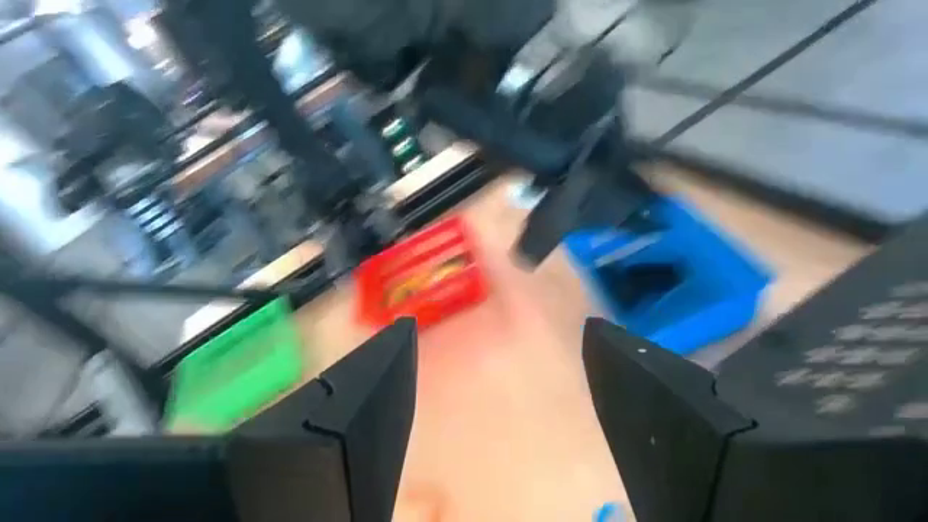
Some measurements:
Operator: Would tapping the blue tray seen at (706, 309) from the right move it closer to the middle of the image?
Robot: yes
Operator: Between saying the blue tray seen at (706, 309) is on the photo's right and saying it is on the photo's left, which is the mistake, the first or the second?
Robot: the second
